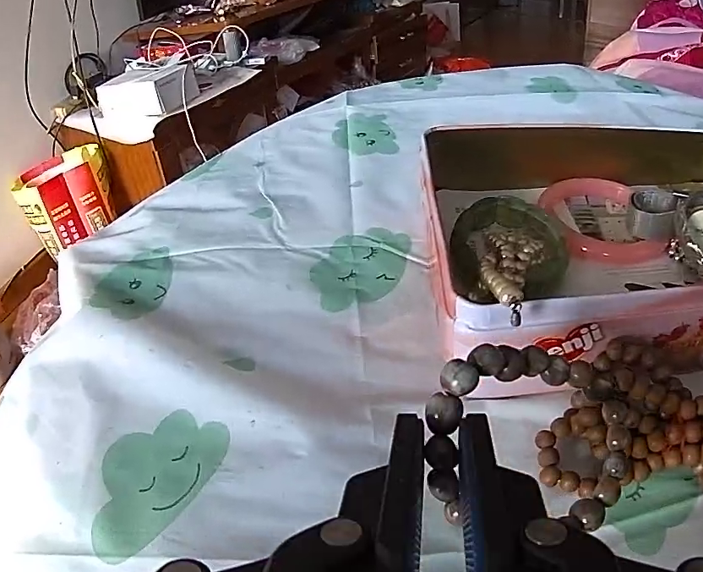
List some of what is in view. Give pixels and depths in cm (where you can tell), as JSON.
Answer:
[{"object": "green bangle", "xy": [507, 229]}, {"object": "open pink tin", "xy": [684, 327], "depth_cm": 16.7}, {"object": "cluttered cabinet", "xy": [228, 60], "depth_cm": 123.8}, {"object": "dark bead bracelet", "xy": [498, 369]}, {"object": "pink bangle", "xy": [591, 225]}]

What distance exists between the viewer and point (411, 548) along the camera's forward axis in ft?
0.243

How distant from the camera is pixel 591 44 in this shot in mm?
2682

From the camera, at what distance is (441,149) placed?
0.930ft

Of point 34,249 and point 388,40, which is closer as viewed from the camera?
point 34,249

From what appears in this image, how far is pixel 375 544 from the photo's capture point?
0.247 ft

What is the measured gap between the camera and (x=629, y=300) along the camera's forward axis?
0.160 m

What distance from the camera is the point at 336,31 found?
1632 millimetres

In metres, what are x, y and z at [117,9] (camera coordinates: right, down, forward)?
(-0.716, -0.791, 1.257)

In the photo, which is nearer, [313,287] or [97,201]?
[313,287]

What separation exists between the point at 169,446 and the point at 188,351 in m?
0.048

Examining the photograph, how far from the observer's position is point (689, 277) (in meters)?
0.226

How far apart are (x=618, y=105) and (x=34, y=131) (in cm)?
140.4

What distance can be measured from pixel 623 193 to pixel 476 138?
0.098m

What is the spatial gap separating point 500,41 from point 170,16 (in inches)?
87.12

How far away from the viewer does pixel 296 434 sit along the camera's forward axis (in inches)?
7.07

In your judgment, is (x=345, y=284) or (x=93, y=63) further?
(x=93, y=63)

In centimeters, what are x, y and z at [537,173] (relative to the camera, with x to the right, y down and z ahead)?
(11.0, -6.9, 29.3)
